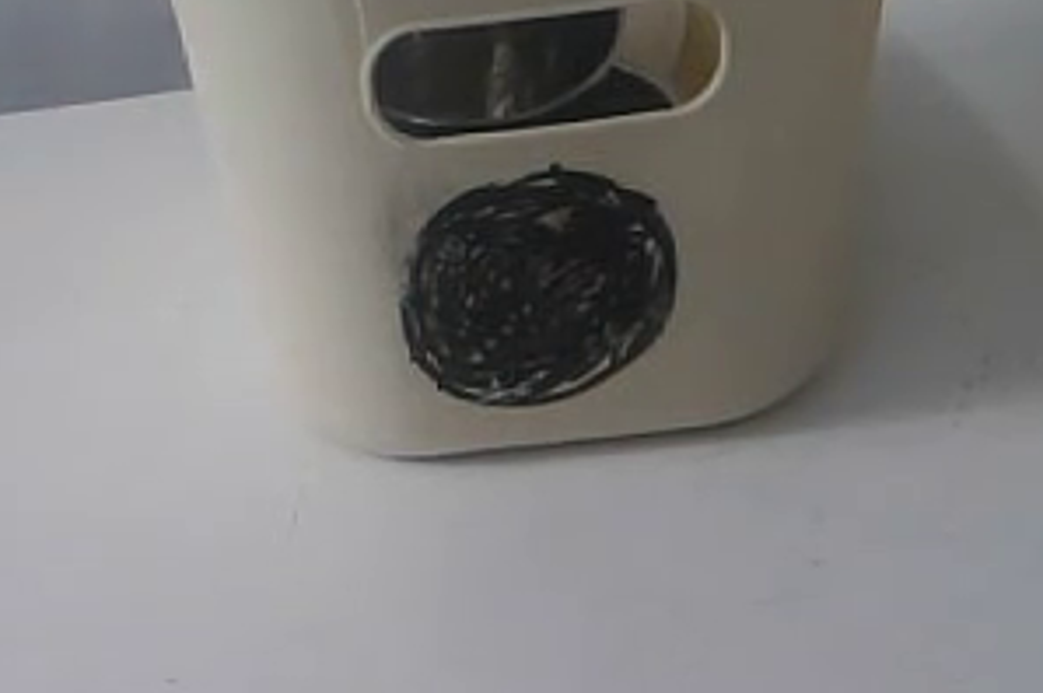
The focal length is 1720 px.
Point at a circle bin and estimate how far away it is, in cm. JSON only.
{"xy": [558, 274], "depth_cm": 40.6}
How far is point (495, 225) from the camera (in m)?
0.397
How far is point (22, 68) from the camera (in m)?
0.746
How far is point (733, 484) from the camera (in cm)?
43.2
